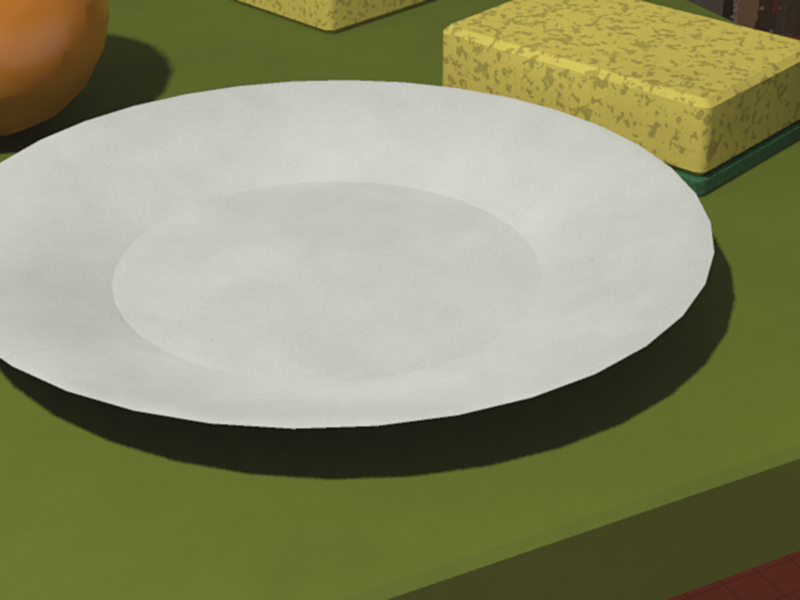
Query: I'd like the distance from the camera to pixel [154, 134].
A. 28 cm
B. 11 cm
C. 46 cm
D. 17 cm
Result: C
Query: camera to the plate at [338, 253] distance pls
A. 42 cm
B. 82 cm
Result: A
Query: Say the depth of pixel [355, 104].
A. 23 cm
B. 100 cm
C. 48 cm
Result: C
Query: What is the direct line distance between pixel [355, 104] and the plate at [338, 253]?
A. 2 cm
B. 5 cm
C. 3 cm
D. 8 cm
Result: D
